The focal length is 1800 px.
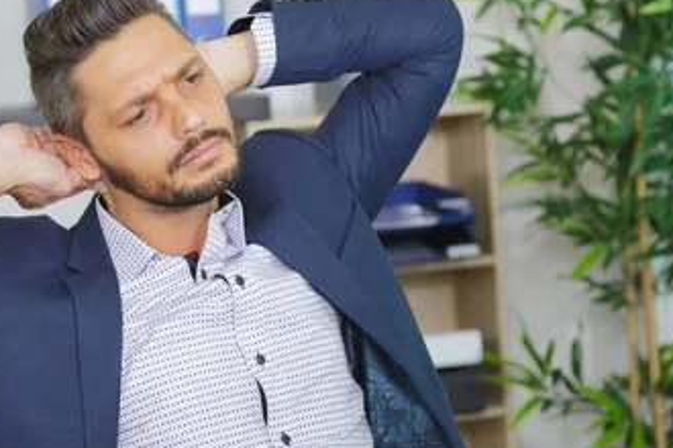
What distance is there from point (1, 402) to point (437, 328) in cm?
189

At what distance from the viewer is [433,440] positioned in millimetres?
2233

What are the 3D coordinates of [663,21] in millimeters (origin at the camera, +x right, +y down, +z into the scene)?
(654, -405, 3633)

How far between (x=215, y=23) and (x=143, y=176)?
1363 millimetres

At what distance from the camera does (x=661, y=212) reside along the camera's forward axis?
3.66m

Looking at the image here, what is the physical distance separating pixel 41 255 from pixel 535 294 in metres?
1.99

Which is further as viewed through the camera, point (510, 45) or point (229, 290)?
point (510, 45)

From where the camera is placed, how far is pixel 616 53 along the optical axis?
12.5 ft

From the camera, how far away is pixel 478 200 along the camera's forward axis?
3.74 meters

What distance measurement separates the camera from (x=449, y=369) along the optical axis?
365 cm

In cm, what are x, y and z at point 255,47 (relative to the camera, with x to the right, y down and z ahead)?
(-11, -23, 236)

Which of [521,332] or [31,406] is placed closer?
[31,406]

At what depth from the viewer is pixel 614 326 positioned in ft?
13.4

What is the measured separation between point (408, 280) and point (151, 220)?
5.44 ft

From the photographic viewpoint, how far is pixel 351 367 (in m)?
2.28

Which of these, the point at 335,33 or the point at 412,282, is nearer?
the point at 335,33

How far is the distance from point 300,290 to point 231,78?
30 centimetres

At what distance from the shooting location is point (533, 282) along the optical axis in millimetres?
4056

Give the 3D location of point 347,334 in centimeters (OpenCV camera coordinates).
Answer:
(1, 14, 228)

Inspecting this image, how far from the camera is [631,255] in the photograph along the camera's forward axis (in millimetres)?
3823

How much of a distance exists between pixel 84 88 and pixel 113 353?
34cm
